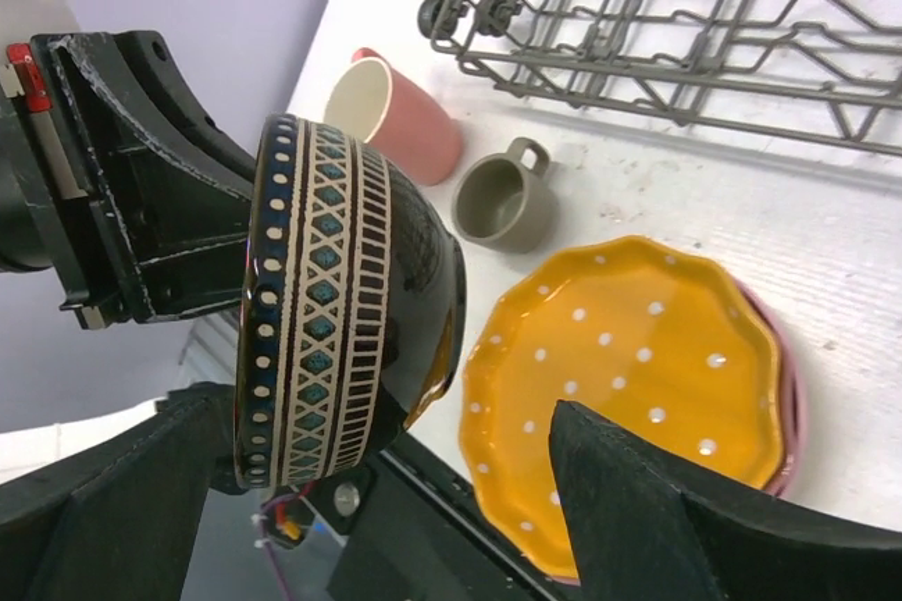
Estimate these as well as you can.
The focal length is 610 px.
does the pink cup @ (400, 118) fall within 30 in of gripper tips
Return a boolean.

true

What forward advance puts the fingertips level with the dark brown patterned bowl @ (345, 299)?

1.5 cm

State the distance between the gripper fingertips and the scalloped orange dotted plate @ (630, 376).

23.8 cm

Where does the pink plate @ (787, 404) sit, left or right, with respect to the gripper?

right

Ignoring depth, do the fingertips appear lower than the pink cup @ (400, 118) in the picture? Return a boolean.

true

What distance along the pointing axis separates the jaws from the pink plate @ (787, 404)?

7.2 cm

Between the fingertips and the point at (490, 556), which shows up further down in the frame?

the point at (490, 556)

